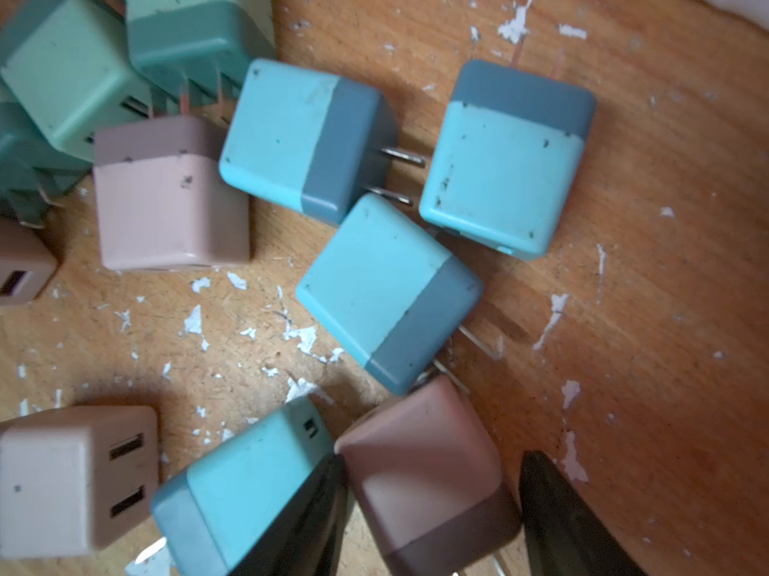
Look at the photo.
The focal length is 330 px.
Seen by the camera, which item is not farther left, the pink plug at (432, 489) or the blue plug at (244, 485)?
The pink plug
Sorting detections by x descending, would the blue plug at (244, 485) come before or after an object sitting exactly at the image centre?
After
